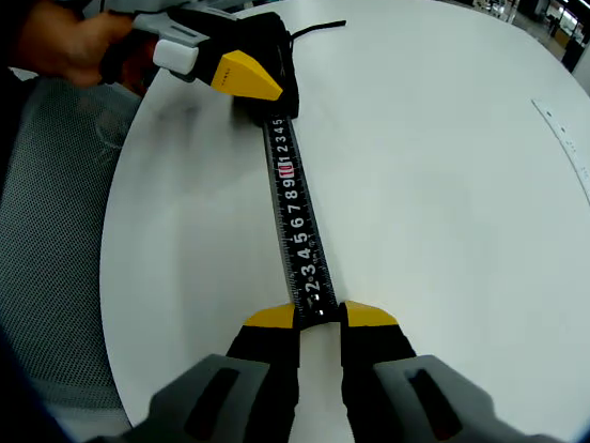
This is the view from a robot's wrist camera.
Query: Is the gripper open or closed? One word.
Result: Closed
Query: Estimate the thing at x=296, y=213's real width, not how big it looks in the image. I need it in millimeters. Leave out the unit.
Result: 22
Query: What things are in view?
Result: I can see a black tape measure, a white table, a hand holding a yellow-tipped gripper, another yellow-tipped gripper in front, a grey mesh chair and a white ruler-like strip.
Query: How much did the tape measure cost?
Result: The photo can't show what the tape measure cost.
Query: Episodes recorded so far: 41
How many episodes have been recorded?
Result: So far, 41 episodes have been recorded.
